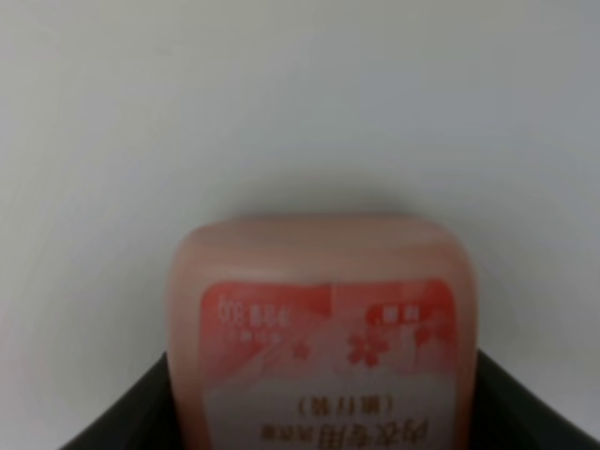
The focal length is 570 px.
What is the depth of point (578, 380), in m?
0.13
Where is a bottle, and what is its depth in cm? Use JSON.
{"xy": [322, 330], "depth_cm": 8.8}
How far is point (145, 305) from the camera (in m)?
0.12
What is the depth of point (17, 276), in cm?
11.4
